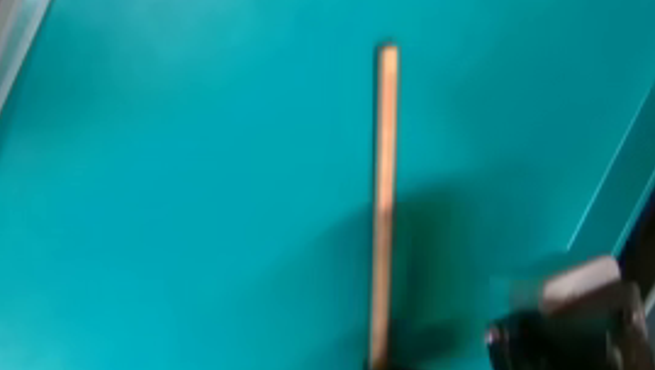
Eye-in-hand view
**Question:** the depth at the spot at pixel <439, 135>? A rough figure will do. Reply in plain English.
**Answer:** The depth is 14 in.

**Question:** Camera distance of the spot at pixel <278, 113>? A rough figure will do. Reply in plain English.
**Answer:** I'd say 12 in.

**Question:** Report the depth value at the spot at pixel <478, 122>. A rough figure will do. Reply in plain English.
**Answer:** 14 in from the camera.

**Question:** The spot at pixel <183, 83> further away than the spot at pixel <3, 10>? Yes or no?
**Answer:** Yes

**Question:** What is the distance between the camera and the spot at pixel <244, 6>? A rough figure will do. Reply in plain English.
**Answer:** The depth is 12 in.

**Question:** Tell me the distance between the spot at pixel <3, 10> and the spot at pixel <247, 195>. A rough figure will do. Reply in plain English.
**Answer:** ~6 in

**Question:** What distance is the spot at pixel <247, 195> from the camera at? A rough figure will do. Reply in plain English.
**Answer:** The camera is 13 in from the spot at pixel <247, 195>.

